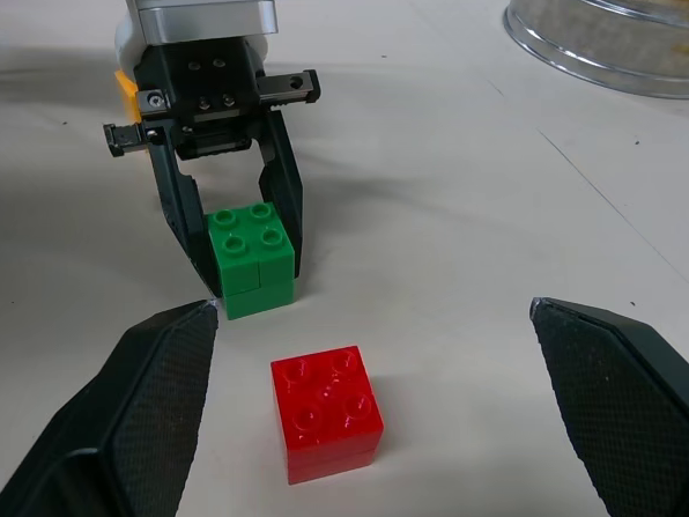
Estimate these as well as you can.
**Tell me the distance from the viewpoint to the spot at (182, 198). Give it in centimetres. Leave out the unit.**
18.0

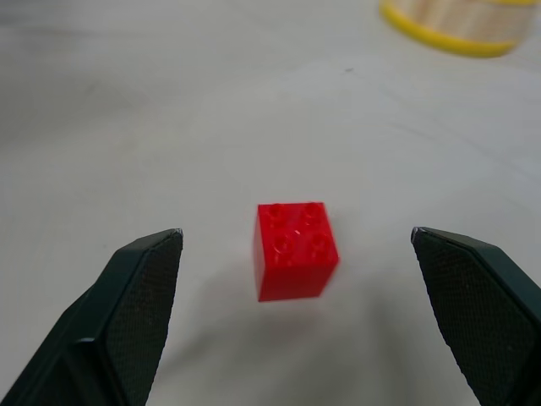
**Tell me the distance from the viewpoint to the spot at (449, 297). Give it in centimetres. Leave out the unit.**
8.3

